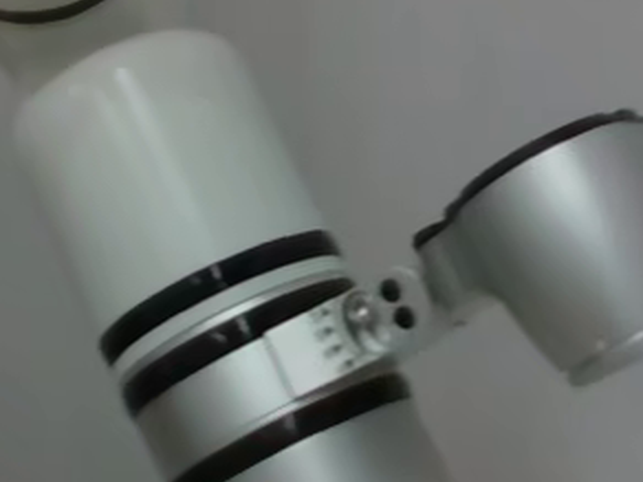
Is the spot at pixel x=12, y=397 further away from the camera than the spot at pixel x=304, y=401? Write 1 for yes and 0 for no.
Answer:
1
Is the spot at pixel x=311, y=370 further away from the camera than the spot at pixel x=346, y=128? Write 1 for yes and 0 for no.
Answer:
0
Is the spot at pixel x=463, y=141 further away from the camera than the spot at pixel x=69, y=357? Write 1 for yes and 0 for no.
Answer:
0
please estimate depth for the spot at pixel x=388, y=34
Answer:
The camera is 932 mm from the spot at pixel x=388, y=34.
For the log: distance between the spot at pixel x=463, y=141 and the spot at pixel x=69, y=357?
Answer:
Estimated: 352 mm.
